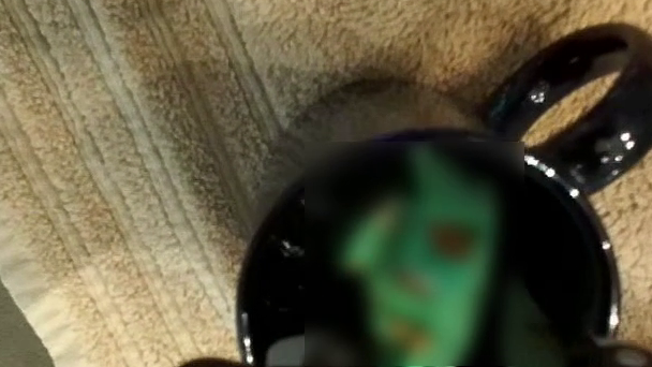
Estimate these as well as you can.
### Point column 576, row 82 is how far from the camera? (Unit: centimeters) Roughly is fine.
approx. 23 centimeters

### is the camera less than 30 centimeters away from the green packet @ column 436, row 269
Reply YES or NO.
YES

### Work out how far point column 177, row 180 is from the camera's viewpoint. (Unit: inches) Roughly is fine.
approx. 10 inches

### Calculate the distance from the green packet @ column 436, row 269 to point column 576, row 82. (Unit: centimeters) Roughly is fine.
approx. 9 centimeters

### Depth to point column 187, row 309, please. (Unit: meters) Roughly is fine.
approx. 0.27 meters

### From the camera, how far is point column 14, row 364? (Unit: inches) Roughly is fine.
approx. 44 inches

